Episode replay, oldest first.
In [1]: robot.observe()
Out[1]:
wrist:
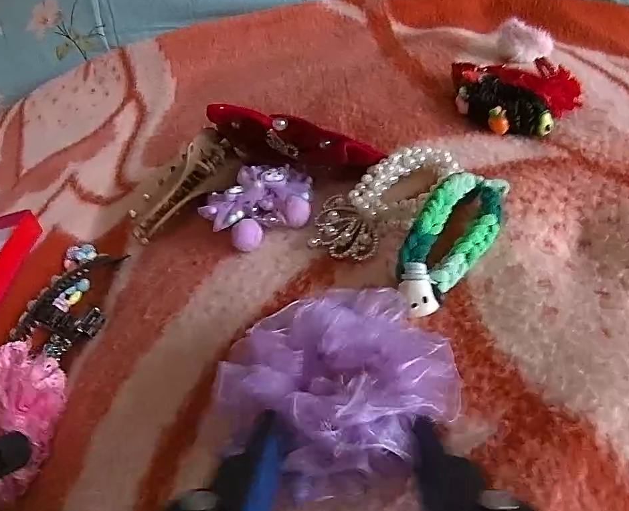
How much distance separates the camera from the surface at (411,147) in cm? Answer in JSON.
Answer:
{"estimate_cm": 23.0}
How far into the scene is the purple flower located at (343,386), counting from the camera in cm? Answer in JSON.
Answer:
{"estimate_cm": 11.5}
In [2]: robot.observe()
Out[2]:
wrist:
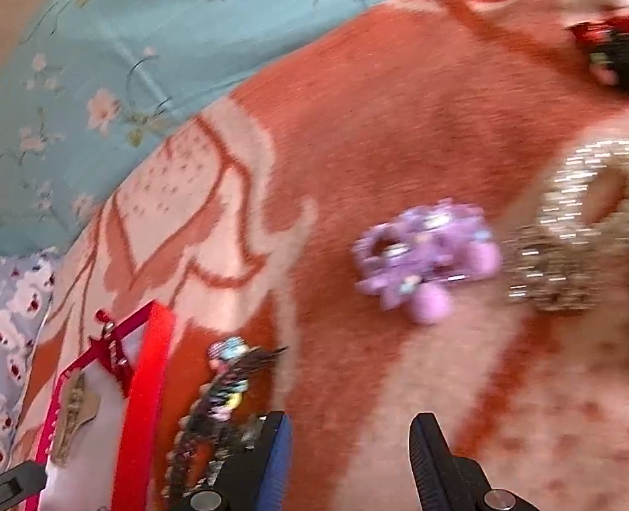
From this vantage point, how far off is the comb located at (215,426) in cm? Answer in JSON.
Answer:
{"estimate_cm": 24.0}
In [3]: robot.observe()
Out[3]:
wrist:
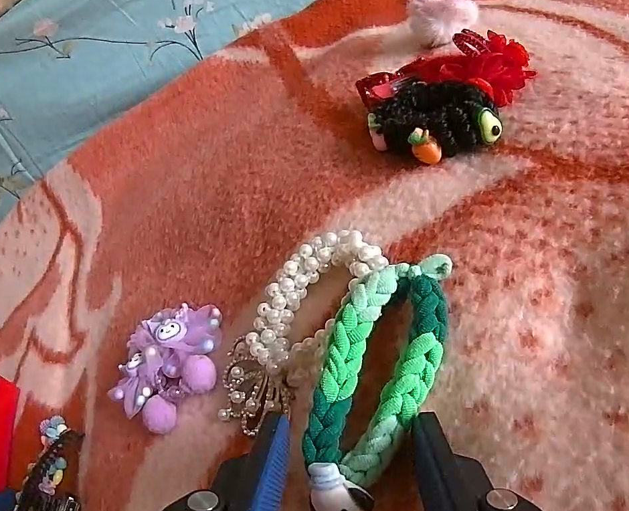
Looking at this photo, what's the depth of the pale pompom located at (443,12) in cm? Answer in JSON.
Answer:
{"estimate_cm": 24.3}
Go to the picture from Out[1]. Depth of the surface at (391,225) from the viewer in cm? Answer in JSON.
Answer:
{"estimate_cm": 20.0}
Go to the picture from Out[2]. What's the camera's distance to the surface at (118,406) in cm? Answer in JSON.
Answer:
{"estimate_cm": 33.3}
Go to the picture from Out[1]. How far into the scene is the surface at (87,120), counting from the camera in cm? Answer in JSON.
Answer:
{"estimate_cm": 44.5}
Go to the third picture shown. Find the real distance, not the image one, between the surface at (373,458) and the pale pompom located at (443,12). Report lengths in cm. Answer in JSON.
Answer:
{"estimate_cm": 27.7}
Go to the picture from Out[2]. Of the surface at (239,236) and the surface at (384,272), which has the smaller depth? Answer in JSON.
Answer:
{"estimate": "surface at (384,272)"}
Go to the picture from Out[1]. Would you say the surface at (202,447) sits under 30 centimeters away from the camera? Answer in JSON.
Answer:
{"estimate": true}
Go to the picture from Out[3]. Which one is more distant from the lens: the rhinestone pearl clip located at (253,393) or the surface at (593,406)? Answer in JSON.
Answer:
{"estimate": "rhinestone pearl clip located at (253,393)"}
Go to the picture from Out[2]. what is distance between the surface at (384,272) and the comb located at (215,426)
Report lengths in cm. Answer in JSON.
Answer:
{"estimate_cm": 14.7}
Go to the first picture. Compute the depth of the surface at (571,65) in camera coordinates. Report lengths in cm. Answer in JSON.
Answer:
{"estimate_cm": 30.7}
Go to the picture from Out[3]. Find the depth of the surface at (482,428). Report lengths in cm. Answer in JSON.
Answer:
{"estimate_cm": 10.2}
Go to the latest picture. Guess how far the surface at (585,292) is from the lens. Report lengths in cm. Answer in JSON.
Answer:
{"estimate_cm": 11.5}
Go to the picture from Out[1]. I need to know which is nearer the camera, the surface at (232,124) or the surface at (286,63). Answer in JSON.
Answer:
{"estimate": "surface at (232,124)"}
